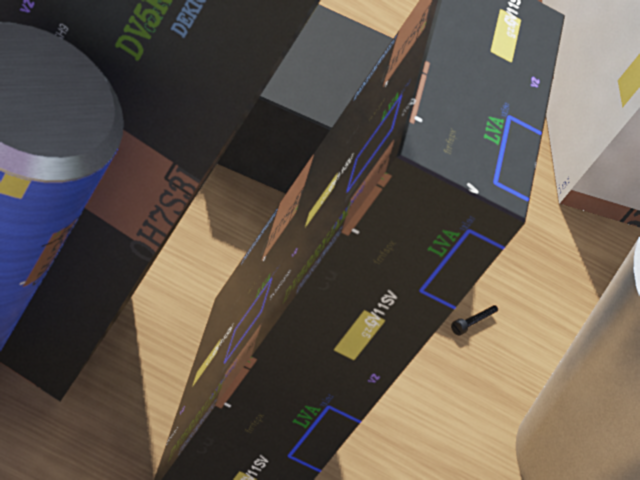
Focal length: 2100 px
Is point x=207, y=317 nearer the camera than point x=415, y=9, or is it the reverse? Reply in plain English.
Point x=415, y=9 is the nearer one.
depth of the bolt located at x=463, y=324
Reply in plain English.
Roughly 74.7 cm from the viewpoint.
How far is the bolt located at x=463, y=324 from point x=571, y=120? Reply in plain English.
It's about 12.2 cm.
